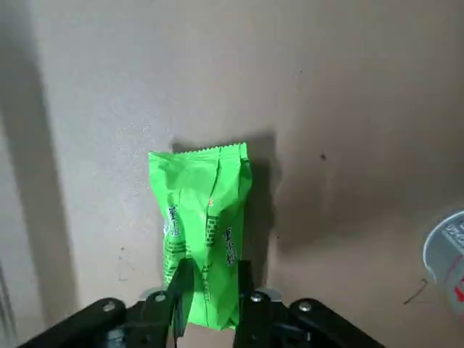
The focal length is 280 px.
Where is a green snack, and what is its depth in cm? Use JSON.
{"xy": [200, 188], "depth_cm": 14.0}
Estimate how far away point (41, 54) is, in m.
0.173
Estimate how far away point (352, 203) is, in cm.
15.3
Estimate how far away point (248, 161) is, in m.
0.145
